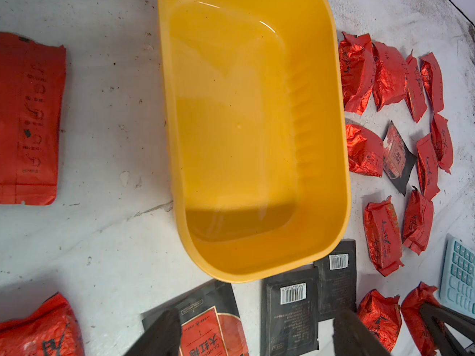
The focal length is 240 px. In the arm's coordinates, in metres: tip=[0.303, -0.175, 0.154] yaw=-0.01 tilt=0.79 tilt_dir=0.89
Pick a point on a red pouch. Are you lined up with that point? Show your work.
Red pouch: at (0, 73)
Where the gripper would land if it went straight down: (175, 267)
Gap right in the picture ≈ -0.113 m
Gap up in the picture ≈ 0.121 m
Picture right, in the arm's axes = (cos(yaw), sin(yaw)) = (cos(-0.01), sin(-0.01)) = (1.000, -0.010)
Picture up, in the arm's axes = (-sin(yaw), cos(yaw)) = (0.010, 1.000)
Move = gap right × picture right + gap up × picture up = -0.113 × (1.000, -0.010) + 0.121 × (0.010, 1.000) = (-0.112, 0.122) m
New position = tip + move = (0.303, -0.175) + (-0.112, 0.122) = (0.191, -0.053) m
Distance to move = √((-0.112)² + 0.122²) = 0.166 m
Lined up (within 0.02 m)? 0.166 ≥ 0.02, so no
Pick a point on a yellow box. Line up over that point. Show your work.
Yellow box: at (250, 49)
Where the gripper would land if it went straight down: (175, 267)
Gap right in the picture ≈ 0.066 m
Gap up in the picture ≈ 0.206 m
Picture right, in the arm's axes = (cos(yaw), sin(yaw)) = (cos(-0.01), sin(-0.01)) = (1.000, -0.010)
Picture up, in the arm's axes = (-sin(yaw), cos(yaw)) = (0.010, 1.000)
Move = gap right × picture right + gap up × picture up = 0.066 × (1.000, -0.010) + 0.206 × (0.010, 1.000) = (0.068, 0.205) m
New position = tip + move = (0.303, -0.175) + (0.068, 0.205) = (0.371, 0.030) m
Distance to move = √(0.068² + 0.205²) = 0.216 m
Lined up to begin with (within 0.02 m)? 0.216 ≥ 0.02, so no
